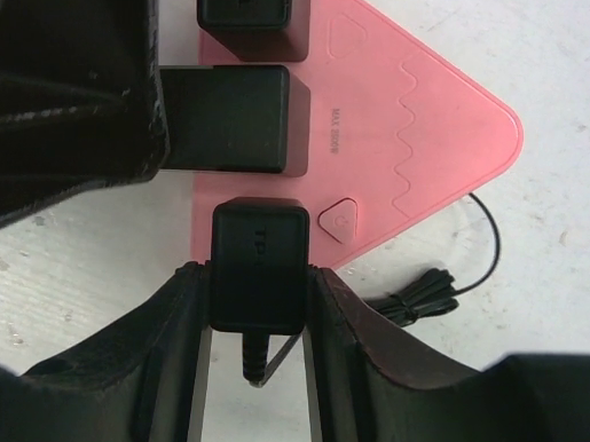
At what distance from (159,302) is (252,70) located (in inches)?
2.63

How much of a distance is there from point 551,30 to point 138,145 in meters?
0.230

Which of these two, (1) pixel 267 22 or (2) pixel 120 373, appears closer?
(2) pixel 120 373

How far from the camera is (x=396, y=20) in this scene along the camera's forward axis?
0.230m

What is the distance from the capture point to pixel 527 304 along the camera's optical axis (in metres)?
0.269

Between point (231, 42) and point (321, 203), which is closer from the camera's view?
point (231, 42)

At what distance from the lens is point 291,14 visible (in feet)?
0.433

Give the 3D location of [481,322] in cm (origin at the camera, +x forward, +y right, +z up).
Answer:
(26.2, 9.6, -5.2)

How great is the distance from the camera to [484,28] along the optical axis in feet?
0.801

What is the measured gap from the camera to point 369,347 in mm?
83

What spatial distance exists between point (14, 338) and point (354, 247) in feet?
0.464

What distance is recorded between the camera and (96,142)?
0.105 metres

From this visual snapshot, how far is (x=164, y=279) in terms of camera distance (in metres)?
0.211

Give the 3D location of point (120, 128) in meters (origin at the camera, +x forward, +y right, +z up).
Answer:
(0.109, -0.039, 0.021)

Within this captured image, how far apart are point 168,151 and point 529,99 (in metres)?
0.201

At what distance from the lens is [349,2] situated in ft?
0.568

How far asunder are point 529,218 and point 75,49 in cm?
24.2

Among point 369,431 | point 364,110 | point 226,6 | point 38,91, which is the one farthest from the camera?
point 364,110

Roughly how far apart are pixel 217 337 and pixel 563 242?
18.9cm

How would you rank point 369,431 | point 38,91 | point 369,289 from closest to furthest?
point 369,431, point 38,91, point 369,289

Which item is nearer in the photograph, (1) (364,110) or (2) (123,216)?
(1) (364,110)

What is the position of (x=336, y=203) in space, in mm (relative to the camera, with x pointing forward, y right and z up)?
(178, 14, 6)

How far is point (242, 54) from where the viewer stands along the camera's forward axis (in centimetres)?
15.3
